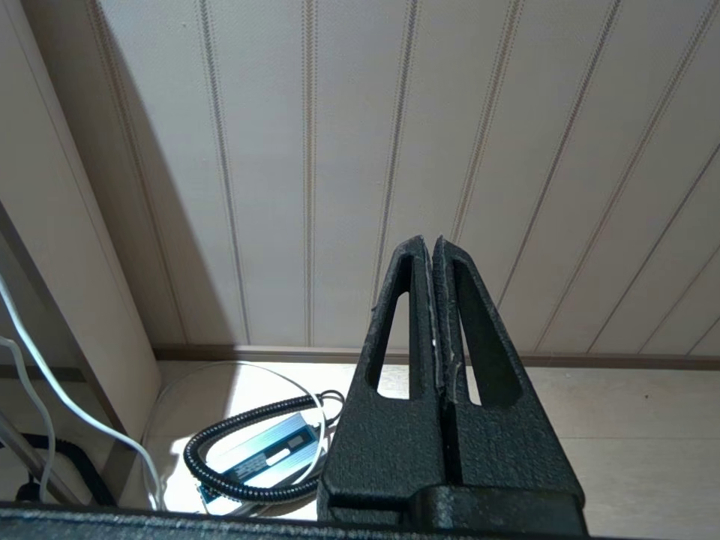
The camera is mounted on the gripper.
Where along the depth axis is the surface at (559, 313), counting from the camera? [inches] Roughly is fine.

33

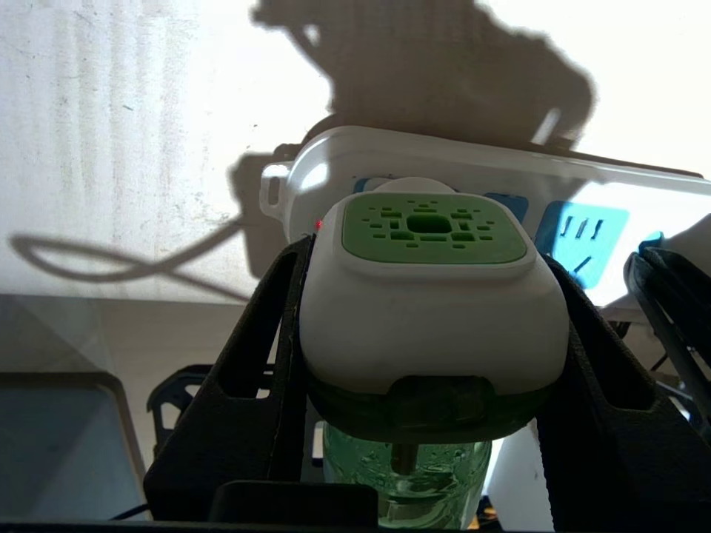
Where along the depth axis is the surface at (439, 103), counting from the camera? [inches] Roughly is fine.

8

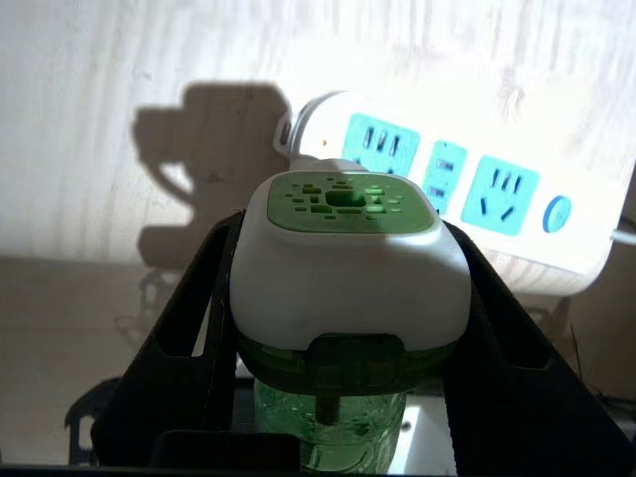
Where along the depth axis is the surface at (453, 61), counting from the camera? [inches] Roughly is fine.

9

